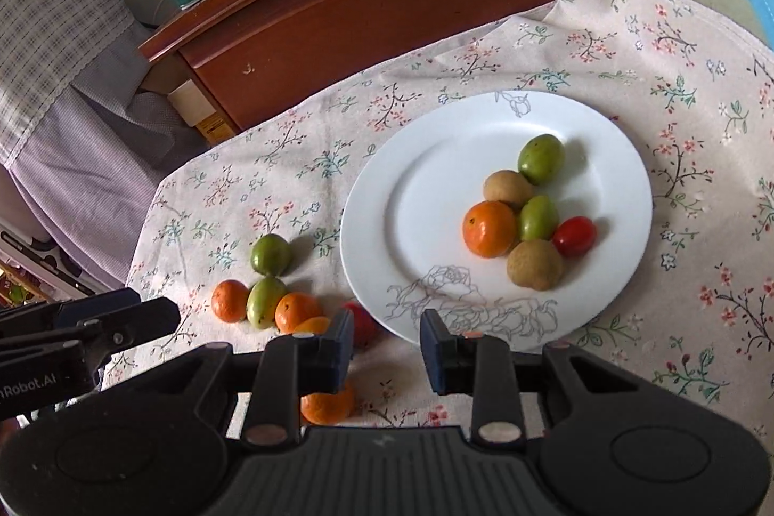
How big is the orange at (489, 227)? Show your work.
True size: about 3.1 cm
Edge pixels: (489, 201), (489, 257)
Apparent size = 257 - 201 = 56 px
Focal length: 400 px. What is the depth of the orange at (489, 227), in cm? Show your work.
Depth = focal length * true size / apparent size = 400 * 3.1 / 56 = 22.1 cm
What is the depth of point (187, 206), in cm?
41.6
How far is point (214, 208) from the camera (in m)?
0.389
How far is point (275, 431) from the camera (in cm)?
5.8
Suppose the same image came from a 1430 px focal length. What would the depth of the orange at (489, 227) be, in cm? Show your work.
Depth = focal length * true size / apparent size = 1430 * 3.1 / 56 = 79.2 cm
